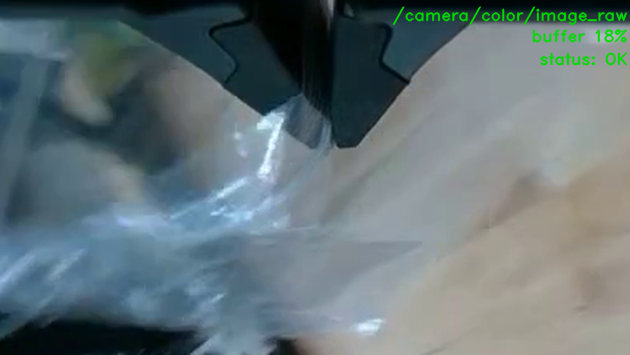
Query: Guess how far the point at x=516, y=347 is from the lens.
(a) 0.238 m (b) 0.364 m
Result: b
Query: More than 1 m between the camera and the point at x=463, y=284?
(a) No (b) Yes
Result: a
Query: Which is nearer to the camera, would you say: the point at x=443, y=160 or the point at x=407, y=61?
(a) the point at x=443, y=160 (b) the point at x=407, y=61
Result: b
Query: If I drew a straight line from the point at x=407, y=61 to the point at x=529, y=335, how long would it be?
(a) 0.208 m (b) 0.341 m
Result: b
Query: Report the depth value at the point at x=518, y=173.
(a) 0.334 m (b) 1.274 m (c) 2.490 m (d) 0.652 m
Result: a
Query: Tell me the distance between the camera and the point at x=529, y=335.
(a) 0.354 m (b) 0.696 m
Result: a
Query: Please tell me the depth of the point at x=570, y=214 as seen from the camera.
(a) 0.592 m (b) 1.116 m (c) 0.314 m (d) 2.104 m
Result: c
